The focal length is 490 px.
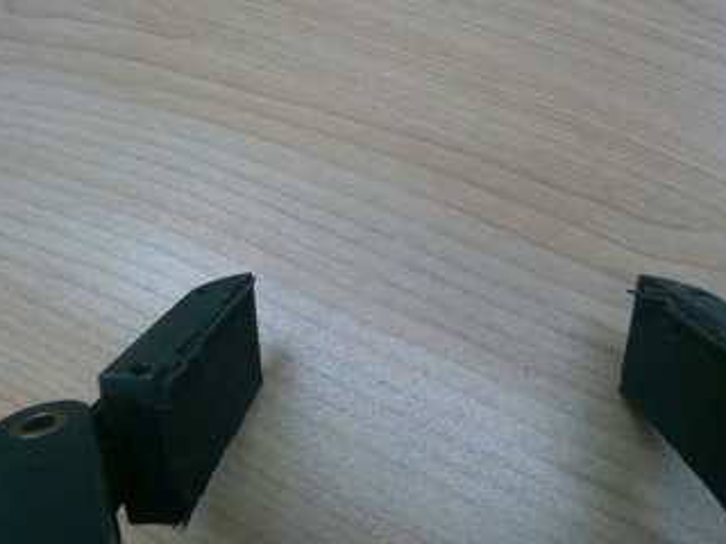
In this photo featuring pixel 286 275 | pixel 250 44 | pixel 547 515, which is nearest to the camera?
pixel 547 515

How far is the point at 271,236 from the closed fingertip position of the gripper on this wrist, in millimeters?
43

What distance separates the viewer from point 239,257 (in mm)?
120

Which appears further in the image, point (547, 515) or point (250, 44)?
point (250, 44)

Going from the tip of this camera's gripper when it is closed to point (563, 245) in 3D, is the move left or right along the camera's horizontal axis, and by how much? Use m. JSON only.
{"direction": "right", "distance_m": 0.031}

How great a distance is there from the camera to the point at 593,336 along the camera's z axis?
104 millimetres

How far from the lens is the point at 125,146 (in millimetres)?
139

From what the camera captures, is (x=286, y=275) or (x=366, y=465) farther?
(x=286, y=275)

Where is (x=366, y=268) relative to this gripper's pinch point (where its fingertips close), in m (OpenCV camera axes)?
(-0.016, -0.007, 0.004)

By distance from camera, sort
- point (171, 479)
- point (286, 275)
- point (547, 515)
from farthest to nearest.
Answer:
1. point (286, 275)
2. point (547, 515)
3. point (171, 479)

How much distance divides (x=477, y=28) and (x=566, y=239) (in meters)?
0.082

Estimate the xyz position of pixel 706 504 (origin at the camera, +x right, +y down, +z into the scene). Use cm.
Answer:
(6.4, 4.3, 8.6)

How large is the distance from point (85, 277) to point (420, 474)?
0.088m

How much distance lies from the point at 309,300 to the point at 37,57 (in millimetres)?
125

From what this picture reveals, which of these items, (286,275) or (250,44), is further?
(250,44)

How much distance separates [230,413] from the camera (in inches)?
3.08

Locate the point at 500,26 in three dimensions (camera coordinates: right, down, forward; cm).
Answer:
(4.4, -7.9, 15.6)

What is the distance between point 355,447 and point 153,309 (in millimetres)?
55

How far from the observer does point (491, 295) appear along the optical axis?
0.361ft

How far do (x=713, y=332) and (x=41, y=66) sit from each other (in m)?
0.188

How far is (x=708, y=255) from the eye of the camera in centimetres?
11.1

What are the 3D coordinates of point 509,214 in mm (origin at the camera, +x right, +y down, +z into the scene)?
(37, -14, 120)

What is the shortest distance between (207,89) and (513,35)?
3.78 inches

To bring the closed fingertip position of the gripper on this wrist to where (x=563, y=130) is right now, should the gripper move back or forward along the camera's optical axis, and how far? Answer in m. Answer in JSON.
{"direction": "forward", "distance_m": 0.021}

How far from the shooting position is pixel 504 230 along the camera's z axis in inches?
4.65

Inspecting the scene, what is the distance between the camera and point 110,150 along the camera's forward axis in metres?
0.139

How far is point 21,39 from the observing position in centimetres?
16.5
